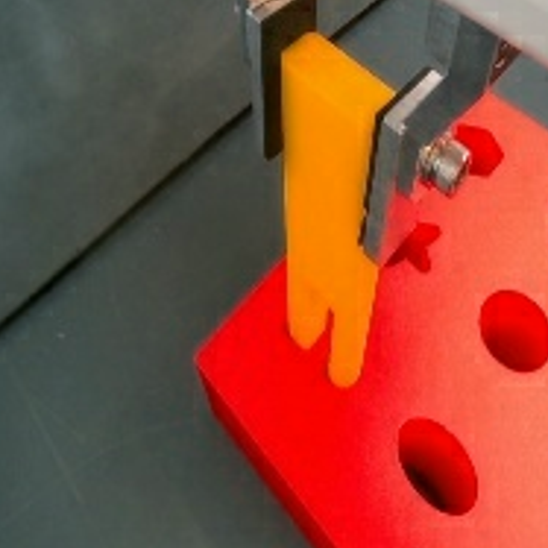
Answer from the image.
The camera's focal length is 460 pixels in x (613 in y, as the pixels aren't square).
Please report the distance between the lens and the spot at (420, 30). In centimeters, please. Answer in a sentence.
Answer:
Seen from the camera, the spot at (420, 30) lies at a depth of 40.1 cm.
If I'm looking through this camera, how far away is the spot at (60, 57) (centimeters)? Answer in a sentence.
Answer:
The spot at (60, 57) has a depth from the camera of 29.8 cm.
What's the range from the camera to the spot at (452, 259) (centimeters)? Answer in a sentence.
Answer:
From the viewpoint of this photo, the spot at (452, 259) is 23.5 cm away.
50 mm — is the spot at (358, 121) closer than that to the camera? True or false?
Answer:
false
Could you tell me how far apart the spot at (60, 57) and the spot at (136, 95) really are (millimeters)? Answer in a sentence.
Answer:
The 3D distance between the spot at (60, 57) and the spot at (136, 95) comes to 48 mm.
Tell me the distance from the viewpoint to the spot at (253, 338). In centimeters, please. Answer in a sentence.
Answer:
The spot at (253, 338) has a depth from the camera of 22.4 cm.
